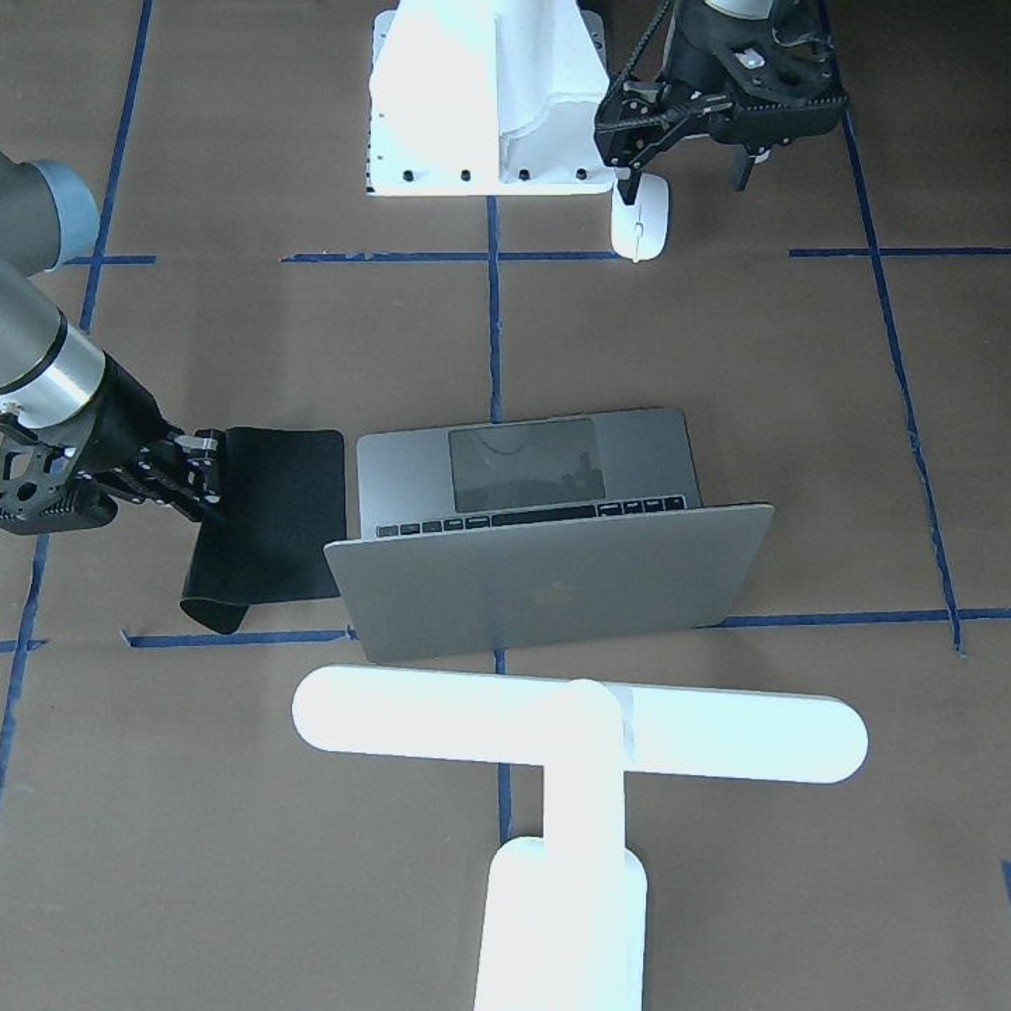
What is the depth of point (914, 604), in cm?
86.3
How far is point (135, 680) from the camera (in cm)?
80.9
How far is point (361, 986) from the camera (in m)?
0.721
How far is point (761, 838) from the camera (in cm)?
77.4
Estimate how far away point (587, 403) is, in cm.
93.0
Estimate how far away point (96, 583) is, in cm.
83.8
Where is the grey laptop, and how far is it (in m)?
(582, 531), 0.655 m
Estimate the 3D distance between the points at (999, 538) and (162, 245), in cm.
86.3
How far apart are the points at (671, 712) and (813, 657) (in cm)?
40.9
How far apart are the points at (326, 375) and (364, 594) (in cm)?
31.7
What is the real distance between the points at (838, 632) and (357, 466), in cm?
45.6
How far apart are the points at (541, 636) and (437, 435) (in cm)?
21.6
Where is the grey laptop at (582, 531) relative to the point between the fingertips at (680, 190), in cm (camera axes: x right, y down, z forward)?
-7.8, 26.3, -9.6
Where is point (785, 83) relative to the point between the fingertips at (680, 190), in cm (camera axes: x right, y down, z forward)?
4.2, -0.5, -17.5
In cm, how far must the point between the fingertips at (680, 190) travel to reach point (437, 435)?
31.3
